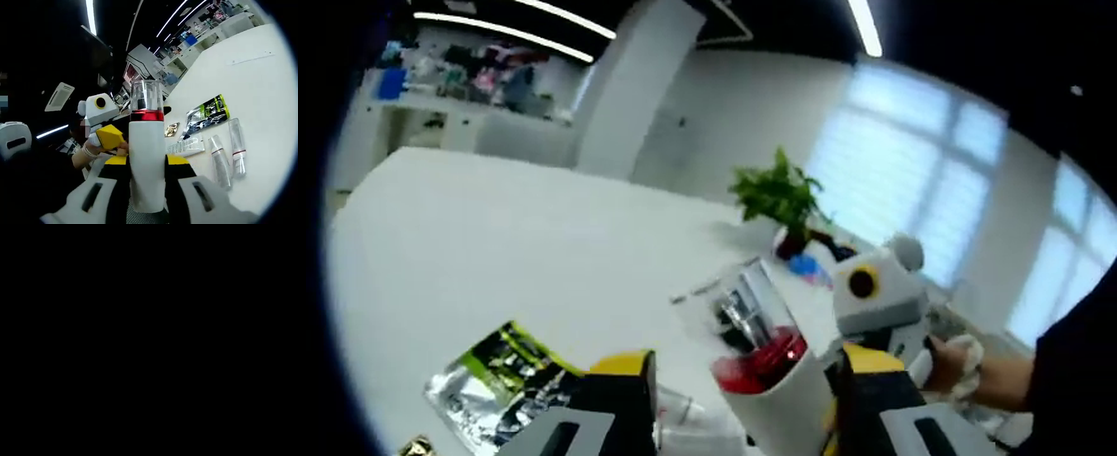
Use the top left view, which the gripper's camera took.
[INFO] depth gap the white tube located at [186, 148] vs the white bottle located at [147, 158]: 13.9 centimetres
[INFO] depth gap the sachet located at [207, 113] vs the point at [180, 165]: 18.5 centimetres
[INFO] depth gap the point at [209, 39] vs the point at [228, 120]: 190.6 centimetres
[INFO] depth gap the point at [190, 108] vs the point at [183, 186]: 32.0 centimetres
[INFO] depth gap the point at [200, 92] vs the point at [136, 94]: 27.5 centimetres
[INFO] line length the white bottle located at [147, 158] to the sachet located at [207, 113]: 25.9 centimetres
